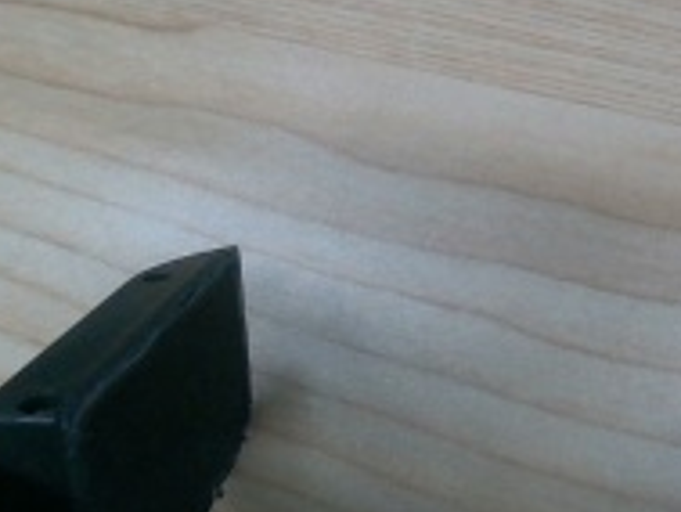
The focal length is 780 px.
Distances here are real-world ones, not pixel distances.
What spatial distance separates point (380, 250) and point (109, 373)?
5.2 centimetres

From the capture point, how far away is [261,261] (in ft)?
0.383

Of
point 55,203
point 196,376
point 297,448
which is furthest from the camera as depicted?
point 55,203

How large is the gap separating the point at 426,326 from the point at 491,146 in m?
0.032

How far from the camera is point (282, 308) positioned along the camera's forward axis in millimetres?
113

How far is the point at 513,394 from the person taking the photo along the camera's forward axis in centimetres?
10.1

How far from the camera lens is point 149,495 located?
0.245ft

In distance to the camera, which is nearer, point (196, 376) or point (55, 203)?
point (196, 376)

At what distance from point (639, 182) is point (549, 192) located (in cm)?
1.4

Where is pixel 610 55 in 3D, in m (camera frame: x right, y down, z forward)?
(0.045, -0.033, 0.125)

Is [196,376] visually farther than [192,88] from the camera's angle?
No

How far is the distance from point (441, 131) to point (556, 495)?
58 millimetres

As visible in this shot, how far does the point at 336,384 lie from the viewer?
106 millimetres

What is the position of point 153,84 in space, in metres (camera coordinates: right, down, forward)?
(-0.030, -0.028, 0.136)

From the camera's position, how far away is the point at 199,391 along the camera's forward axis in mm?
83

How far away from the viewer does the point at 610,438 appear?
96 millimetres

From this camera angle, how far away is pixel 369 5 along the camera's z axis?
5.42 inches

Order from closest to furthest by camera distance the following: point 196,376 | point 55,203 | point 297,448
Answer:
1. point 196,376
2. point 297,448
3. point 55,203

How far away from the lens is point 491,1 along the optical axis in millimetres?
134

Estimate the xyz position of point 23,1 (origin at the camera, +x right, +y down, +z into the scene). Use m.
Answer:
(-0.055, -0.045, 0.149)

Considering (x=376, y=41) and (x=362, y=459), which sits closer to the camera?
(x=362, y=459)

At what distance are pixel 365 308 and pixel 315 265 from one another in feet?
0.034

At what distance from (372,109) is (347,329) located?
1.50 inches
